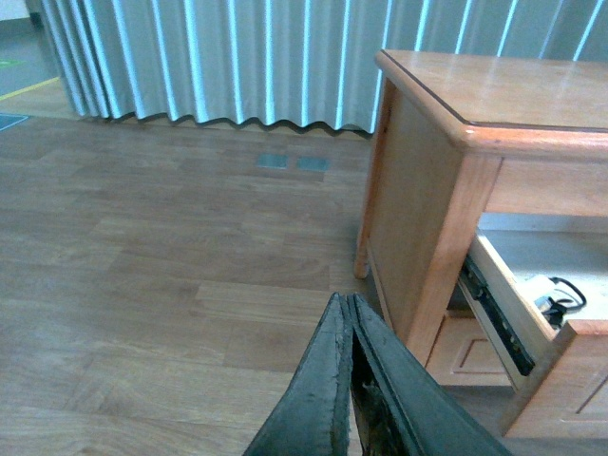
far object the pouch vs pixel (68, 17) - Not in view.
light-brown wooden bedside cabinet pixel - (418, 181)
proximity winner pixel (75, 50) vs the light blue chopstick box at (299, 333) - No light blue chopstick box in view.
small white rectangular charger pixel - (541, 288)
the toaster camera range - Not found.
